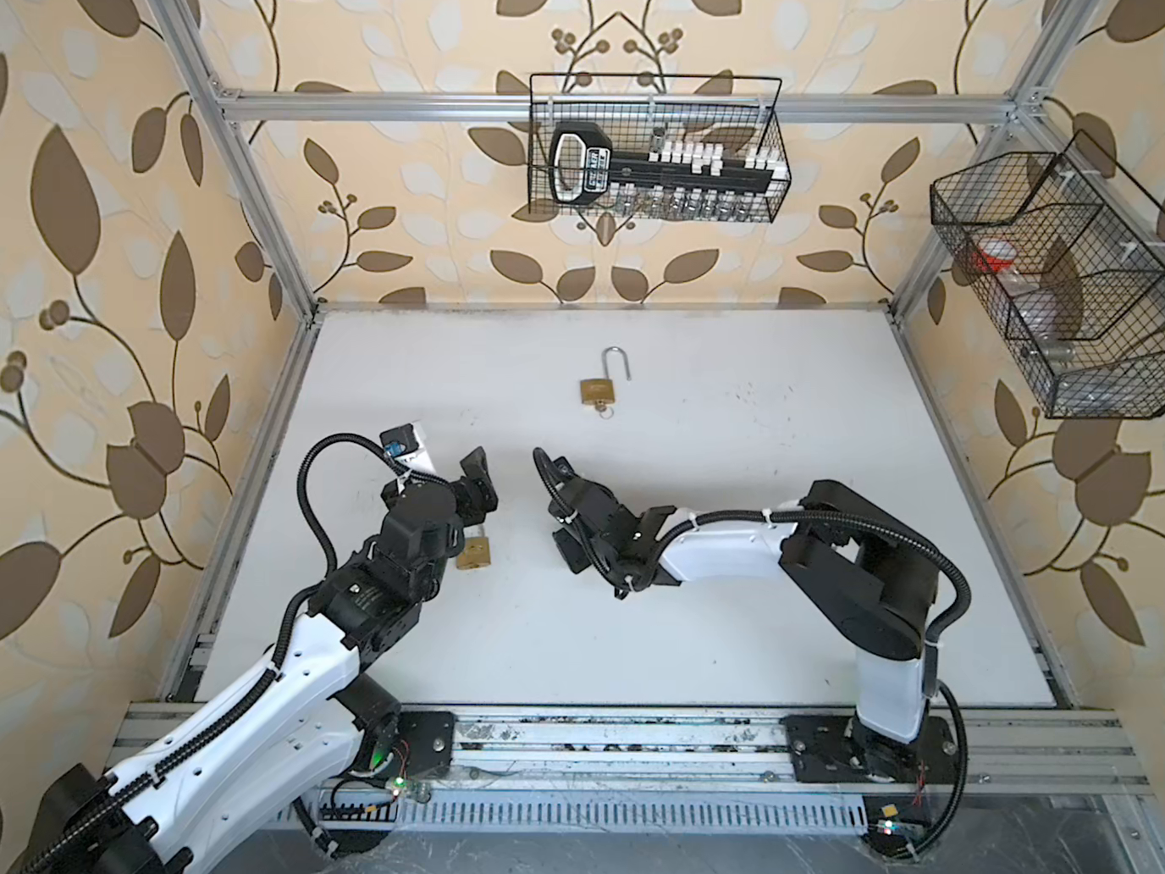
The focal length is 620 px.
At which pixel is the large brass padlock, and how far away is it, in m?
(593, 389), 1.084 m
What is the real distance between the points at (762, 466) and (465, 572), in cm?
49.2
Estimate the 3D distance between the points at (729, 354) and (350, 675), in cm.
83.1
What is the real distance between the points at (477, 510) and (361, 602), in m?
0.176
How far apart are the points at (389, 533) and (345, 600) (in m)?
0.072
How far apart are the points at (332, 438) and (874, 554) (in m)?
0.550
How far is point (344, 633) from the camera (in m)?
0.544
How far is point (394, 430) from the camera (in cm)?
68.6
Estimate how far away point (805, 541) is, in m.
0.499
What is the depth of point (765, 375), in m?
1.119
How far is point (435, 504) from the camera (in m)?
0.594
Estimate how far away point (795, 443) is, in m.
1.035
